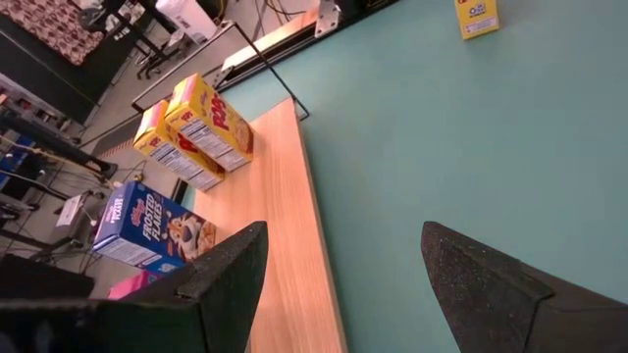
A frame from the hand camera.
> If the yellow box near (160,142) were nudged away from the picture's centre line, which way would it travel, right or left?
Left
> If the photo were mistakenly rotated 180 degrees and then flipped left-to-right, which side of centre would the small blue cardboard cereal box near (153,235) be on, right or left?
Left
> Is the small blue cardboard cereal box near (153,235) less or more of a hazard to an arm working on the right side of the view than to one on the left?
Less
